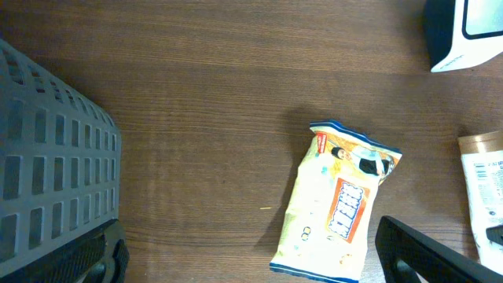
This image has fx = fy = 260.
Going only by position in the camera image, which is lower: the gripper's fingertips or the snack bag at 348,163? the gripper's fingertips
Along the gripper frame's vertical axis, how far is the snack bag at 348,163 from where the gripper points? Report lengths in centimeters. down by 10.2
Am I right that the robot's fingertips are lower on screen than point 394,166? yes
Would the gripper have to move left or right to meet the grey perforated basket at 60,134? left
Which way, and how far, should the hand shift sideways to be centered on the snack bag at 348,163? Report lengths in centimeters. right by 12.7
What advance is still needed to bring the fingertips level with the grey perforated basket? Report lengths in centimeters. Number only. 11.3
